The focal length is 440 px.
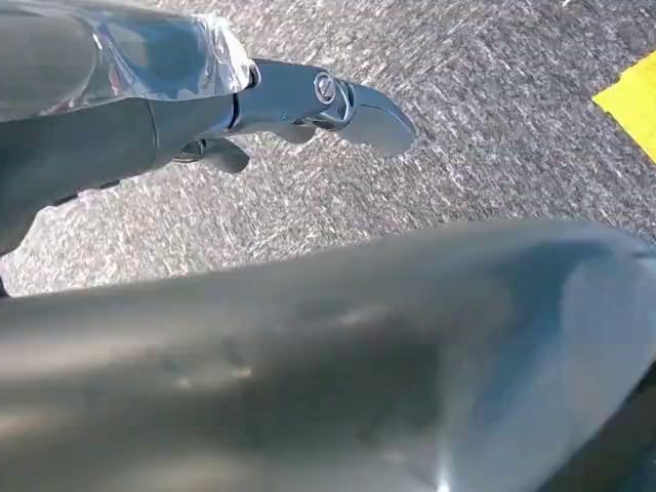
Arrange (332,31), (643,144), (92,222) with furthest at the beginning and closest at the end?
(92,222)
(332,31)
(643,144)

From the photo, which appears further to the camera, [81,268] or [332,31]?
[81,268]

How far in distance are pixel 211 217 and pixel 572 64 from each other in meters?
0.554

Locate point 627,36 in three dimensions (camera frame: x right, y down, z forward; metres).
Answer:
(0.310, -0.218, 0.471)

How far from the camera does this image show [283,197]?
0.676m

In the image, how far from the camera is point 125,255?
0.857 meters

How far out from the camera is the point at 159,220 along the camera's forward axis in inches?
31.86

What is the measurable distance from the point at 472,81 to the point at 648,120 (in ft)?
0.610

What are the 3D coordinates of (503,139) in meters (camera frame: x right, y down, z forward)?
(0.205, -0.124, 0.526)

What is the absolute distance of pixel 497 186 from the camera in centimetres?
52.8

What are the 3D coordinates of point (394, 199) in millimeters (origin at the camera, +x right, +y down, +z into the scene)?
(86, -62, 589)

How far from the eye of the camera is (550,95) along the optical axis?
0.502 meters

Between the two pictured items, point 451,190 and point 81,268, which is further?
point 81,268

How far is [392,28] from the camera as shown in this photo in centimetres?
59.4

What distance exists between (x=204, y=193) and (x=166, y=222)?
0.357 feet

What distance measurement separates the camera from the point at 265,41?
69.5 cm

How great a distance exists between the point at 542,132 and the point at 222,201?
18.92 inches

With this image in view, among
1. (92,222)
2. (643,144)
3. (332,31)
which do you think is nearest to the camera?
(643,144)

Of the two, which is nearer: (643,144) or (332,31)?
(643,144)

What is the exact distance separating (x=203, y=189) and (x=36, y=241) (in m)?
0.558

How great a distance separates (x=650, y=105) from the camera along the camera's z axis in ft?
1.514

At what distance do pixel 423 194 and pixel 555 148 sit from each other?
15.4cm

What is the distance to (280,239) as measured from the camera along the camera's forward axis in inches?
26.68
